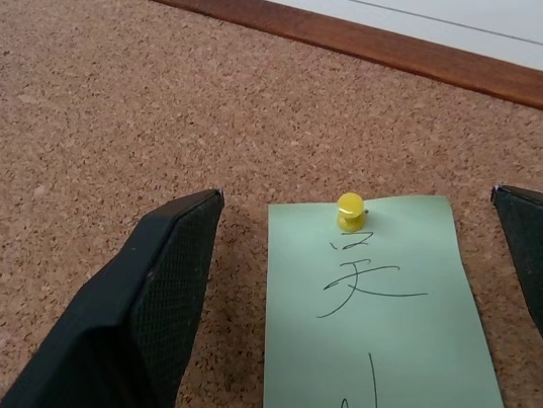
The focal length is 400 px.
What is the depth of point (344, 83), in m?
0.144
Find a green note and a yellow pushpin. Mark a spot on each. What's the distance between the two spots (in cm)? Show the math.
Green note: pixel (374, 326), depth ≈ 9.3 cm
Yellow pushpin: pixel (351, 215), depth ≈ 9.9 cm
Gap across the image ≈ 2.6 cm
Depth gap = 9.9 - 9.3 = 0.6 cm
Distance = sqrt(gap across the image^2 + depth gap^2) = sqrt(2.6^2 + 0.6^2) = 2.7 cm
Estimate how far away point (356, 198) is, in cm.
10.1
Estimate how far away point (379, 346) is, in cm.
9.0
